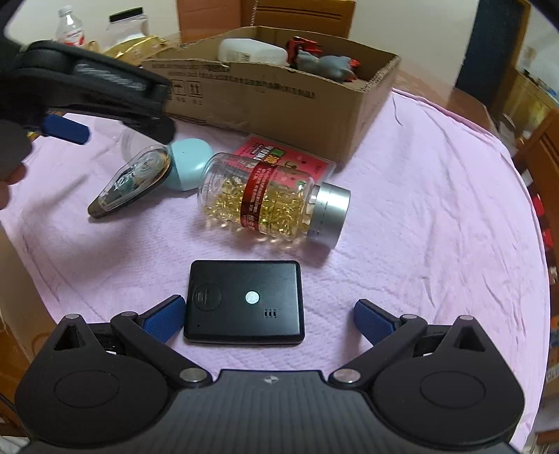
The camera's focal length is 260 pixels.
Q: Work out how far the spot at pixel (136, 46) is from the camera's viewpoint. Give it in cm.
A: 38.1
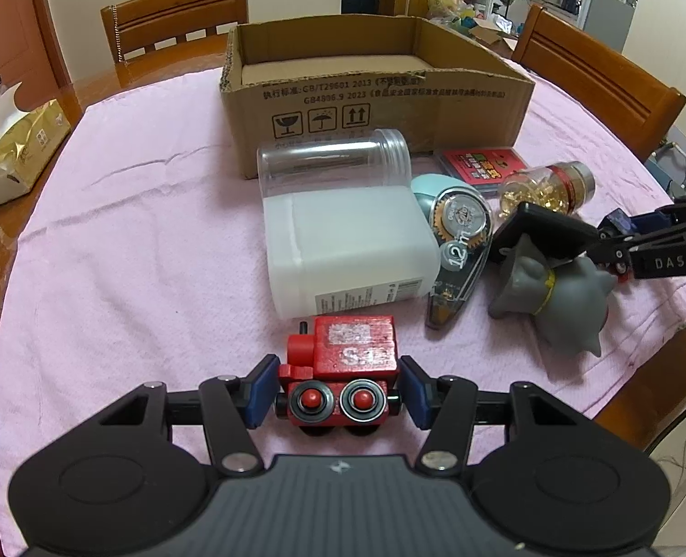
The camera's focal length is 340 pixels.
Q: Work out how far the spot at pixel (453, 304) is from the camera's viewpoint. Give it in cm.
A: 17.2
